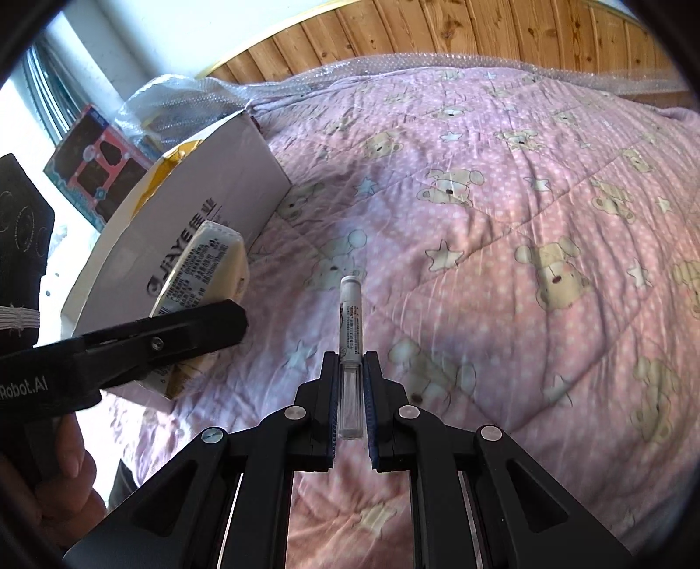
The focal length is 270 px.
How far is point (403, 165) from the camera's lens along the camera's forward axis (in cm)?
26.5

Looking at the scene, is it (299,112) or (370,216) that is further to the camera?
(299,112)

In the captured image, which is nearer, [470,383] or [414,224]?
[470,383]

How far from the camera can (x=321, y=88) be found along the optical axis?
1.745 feet

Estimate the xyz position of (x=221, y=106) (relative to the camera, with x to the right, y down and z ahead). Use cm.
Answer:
(-38.7, -56.9, 62.5)

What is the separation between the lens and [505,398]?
0.124 metres

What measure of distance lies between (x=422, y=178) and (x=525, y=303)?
0.158 m

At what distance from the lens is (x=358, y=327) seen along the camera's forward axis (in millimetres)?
123

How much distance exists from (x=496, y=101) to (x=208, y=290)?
44.3cm

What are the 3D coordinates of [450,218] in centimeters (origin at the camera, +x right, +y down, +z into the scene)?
(8.6, -5.9, 20.6)

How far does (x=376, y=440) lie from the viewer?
7.0 centimetres

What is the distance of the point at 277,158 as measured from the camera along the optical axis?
0.392 meters

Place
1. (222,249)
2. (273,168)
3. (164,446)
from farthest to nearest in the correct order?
(273,168) > (164,446) > (222,249)

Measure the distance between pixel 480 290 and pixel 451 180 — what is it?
12.2cm

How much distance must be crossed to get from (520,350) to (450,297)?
59mm

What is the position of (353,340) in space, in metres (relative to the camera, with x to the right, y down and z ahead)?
(0.003, 0.022, 0.119)

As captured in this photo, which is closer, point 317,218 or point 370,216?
point 370,216

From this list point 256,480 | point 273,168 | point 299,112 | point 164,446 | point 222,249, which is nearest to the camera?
point 256,480

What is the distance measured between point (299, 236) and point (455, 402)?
8.04 inches

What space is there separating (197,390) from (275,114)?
635 millimetres

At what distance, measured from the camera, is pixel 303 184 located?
0.313 meters

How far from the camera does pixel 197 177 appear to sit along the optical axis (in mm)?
204

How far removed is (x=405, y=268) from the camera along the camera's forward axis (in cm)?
19.6
